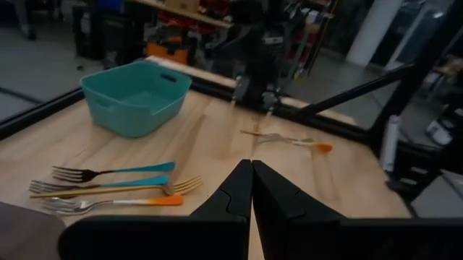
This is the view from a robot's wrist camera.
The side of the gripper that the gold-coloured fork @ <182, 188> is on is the left.
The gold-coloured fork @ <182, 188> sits 37.4 cm from the camera.
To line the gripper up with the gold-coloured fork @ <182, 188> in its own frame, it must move 15.6 cm down.
